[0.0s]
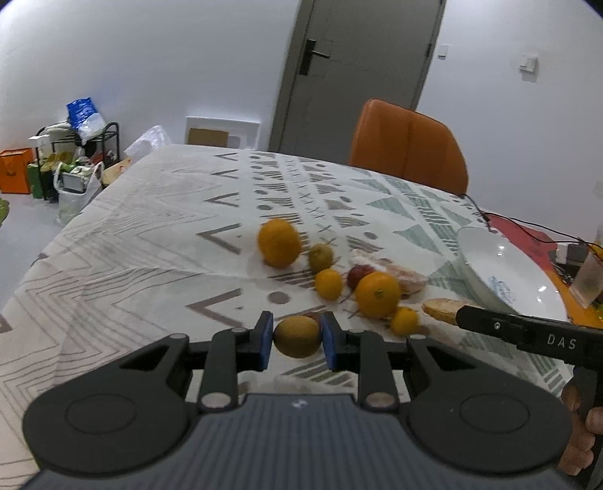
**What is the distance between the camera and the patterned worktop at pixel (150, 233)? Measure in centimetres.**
24.3 cm.

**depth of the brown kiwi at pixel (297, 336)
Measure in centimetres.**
12.6 cm.

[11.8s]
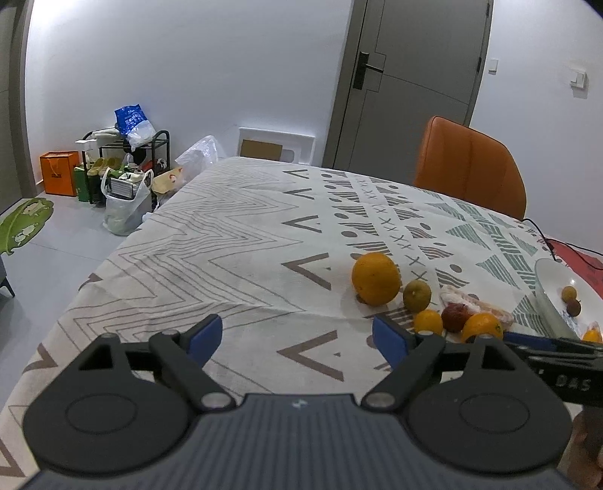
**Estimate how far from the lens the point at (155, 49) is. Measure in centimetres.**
120.7 cm.

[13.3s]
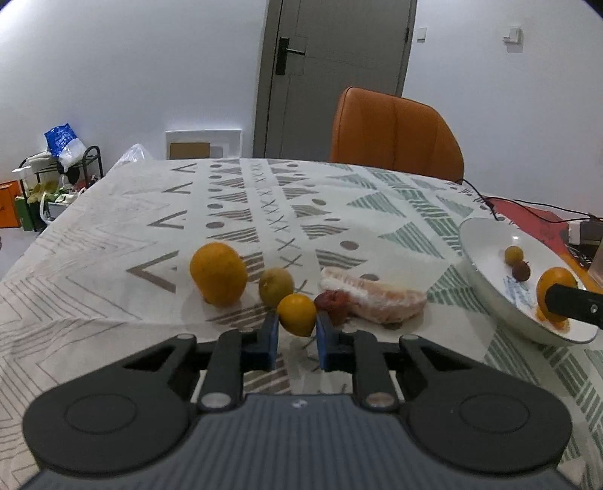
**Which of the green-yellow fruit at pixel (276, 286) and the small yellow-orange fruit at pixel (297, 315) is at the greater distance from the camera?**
The green-yellow fruit.

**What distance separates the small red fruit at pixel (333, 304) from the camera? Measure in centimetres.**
17.8 cm.

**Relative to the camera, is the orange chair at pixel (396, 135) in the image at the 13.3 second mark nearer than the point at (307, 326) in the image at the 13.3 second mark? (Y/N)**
N.

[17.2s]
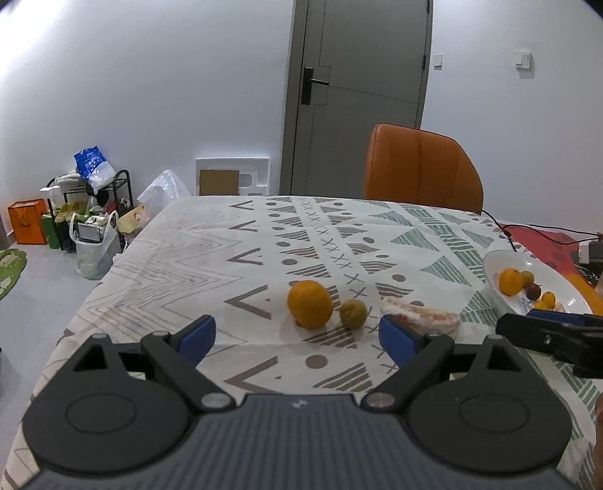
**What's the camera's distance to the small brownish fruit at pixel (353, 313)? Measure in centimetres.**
23.8 cm.

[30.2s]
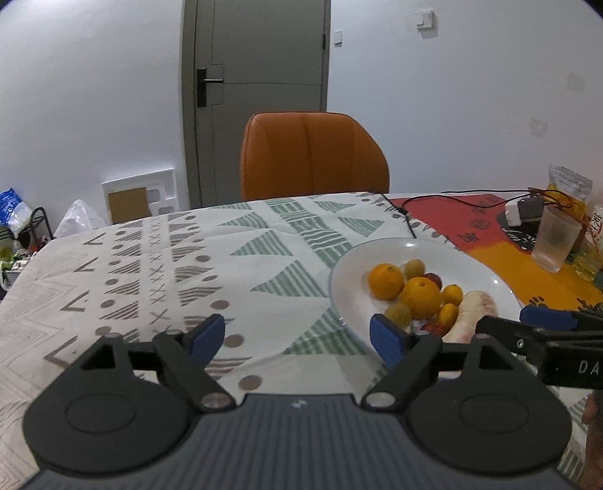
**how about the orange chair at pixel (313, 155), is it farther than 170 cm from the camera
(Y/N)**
N.

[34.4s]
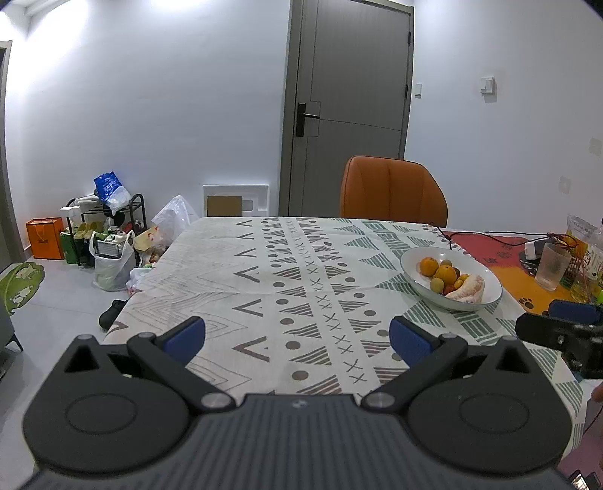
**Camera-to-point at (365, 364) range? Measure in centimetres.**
30.1 cm.

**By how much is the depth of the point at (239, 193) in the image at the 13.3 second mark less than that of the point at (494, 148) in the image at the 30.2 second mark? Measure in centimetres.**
34.8 cm.

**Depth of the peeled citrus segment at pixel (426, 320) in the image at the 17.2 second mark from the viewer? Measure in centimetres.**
23.5 cm.

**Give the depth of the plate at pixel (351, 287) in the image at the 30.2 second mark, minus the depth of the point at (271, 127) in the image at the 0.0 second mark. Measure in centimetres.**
-128.2 cm.

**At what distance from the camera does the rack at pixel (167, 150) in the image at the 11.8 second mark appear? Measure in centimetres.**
154.7 cm.

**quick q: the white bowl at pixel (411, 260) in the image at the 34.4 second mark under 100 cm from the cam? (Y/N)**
Y.

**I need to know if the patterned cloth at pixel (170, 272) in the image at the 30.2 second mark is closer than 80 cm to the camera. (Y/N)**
Y.

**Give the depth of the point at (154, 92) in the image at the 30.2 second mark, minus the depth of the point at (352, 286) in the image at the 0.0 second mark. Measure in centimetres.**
93.8 cm.

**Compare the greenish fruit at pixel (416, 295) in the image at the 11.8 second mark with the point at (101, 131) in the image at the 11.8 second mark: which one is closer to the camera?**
The greenish fruit at pixel (416, 295) in the image at the 11.8 second mark.

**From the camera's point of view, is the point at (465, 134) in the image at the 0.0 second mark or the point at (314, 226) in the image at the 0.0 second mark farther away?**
The point at (465, 134) in the image at the 0.0 second mark.

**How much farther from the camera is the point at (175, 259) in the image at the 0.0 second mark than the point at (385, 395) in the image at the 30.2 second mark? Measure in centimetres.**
16.5 cm.

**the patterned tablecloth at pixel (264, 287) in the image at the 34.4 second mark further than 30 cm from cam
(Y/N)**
Y.

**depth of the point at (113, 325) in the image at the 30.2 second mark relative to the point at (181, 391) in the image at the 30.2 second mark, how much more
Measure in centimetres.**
15.7 cm.

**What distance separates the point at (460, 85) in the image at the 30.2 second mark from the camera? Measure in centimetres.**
72.0 cm.

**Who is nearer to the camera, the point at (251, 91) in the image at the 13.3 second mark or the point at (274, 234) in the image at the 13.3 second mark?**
The point at (274, 234) in the image at the 13.3 second mark.

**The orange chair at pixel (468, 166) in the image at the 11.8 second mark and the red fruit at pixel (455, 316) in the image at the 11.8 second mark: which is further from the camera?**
The orange chair.

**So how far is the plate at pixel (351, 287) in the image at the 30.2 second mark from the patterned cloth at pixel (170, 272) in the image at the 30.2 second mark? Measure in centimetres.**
20.5 cm.

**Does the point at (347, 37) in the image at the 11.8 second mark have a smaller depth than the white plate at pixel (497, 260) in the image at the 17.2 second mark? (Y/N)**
N.

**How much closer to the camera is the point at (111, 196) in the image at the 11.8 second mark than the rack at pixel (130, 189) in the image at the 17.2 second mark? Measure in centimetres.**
21.1 cm.

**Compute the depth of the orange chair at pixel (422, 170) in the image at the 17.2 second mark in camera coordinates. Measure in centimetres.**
80.0 cm.

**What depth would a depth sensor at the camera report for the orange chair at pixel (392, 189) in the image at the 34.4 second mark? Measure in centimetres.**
101.6 cm.

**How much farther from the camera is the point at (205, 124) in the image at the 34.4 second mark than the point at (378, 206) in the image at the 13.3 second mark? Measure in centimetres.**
127.0 cm.

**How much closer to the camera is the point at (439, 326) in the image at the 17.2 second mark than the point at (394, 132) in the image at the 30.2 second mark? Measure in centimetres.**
88.4 cm.

